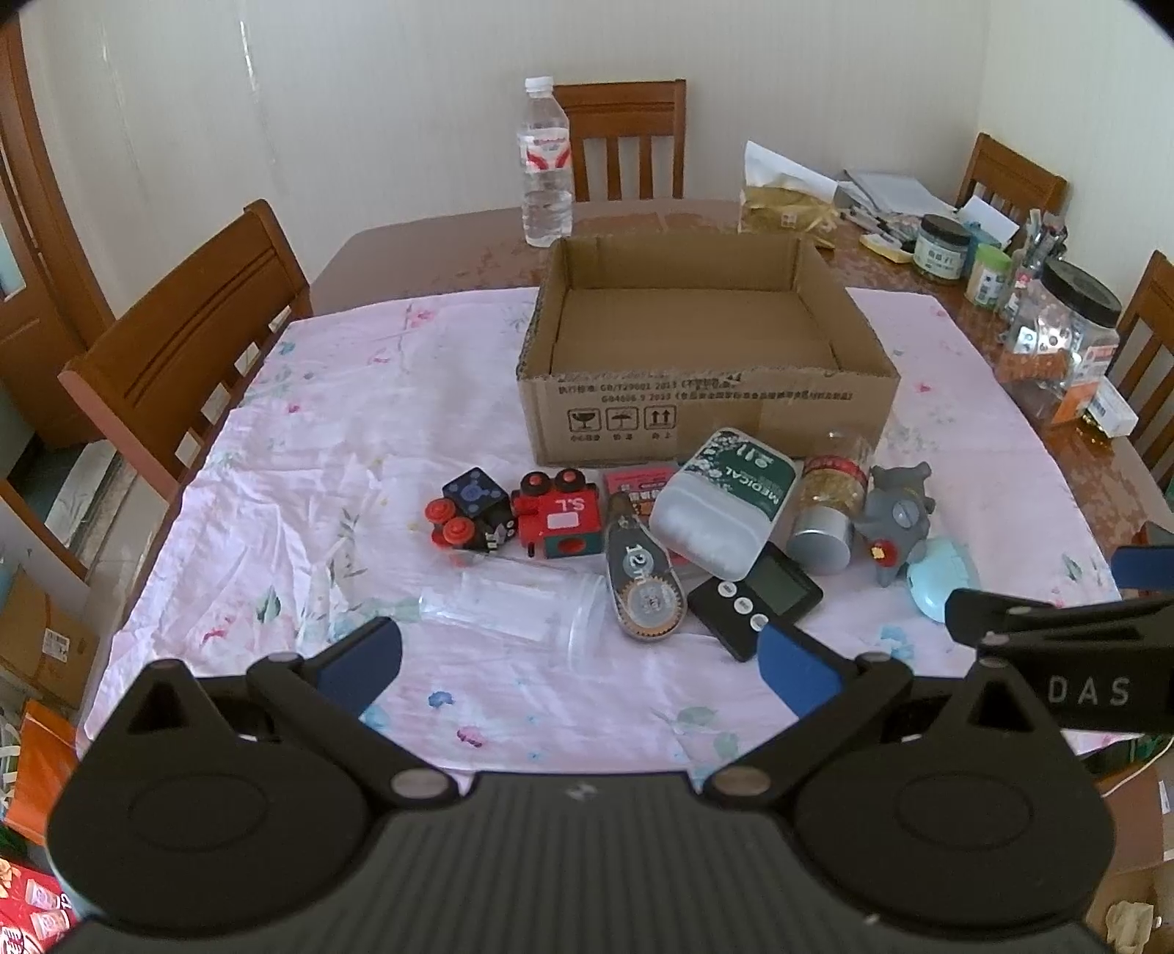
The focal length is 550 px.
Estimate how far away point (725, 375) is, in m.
0.317
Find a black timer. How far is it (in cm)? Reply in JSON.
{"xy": [776, 591], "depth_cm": 29.8}
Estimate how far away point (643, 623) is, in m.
0.287
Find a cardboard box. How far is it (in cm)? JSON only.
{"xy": [658, 343], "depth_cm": 45.4}
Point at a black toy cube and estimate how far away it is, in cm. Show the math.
Position in the image: (478, 498)
Endpoints: (468, 517), (508, 495)
Span in the image = sqrt((508 - 468)**2 + (517 - 495)**2) = 46 px
Actual span ~ 2.8 cm
Depth = focal length * actual span / span in the image = 550 * 2.8 / 46 = 33.5 cm
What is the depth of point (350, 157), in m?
1.174
